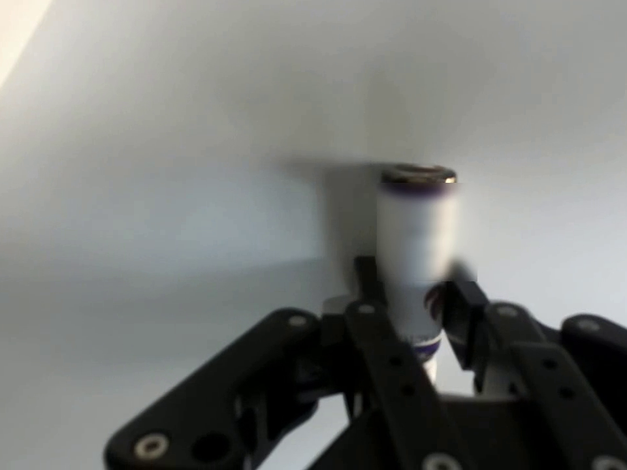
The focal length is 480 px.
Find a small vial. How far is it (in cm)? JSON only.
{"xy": [418, 188], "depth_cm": 14.6}
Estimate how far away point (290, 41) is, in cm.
14.3
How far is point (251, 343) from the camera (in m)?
0.111
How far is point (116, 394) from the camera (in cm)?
17.3
